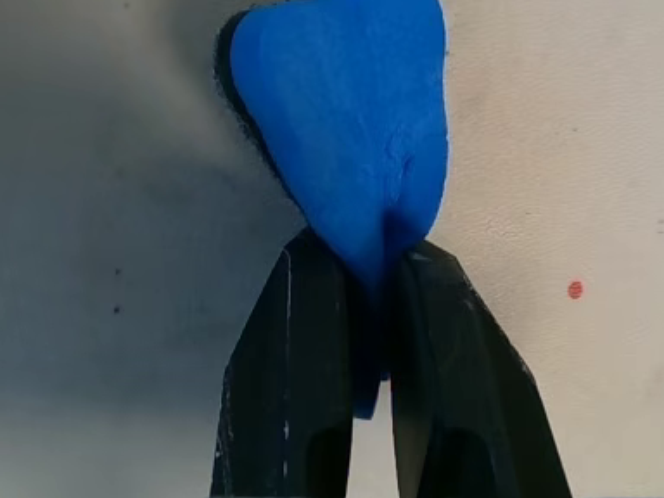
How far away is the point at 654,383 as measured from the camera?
14.2cm

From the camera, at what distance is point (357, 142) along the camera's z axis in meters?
0.104

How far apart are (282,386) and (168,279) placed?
48mm

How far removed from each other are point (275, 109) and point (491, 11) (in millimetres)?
48

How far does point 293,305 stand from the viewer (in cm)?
9.6

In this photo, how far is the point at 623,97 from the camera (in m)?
0.128

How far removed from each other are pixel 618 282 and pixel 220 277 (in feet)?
0.255

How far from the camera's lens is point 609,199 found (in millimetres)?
132

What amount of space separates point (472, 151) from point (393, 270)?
0.103 feet

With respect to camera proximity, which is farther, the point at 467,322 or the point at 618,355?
the point at 618,355

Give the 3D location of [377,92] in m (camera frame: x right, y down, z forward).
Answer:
(0.007, -0.024, 0.104)

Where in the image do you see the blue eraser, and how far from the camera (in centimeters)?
[344, 121], 10.3 centimeters

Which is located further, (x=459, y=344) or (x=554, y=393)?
(x=554, y=393)

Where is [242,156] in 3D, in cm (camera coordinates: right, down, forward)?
(-1.6, -1.7, 12.2)

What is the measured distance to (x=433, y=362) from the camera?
0.091 meters

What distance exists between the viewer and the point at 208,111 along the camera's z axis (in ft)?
0.394

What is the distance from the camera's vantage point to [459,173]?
0.129 metres
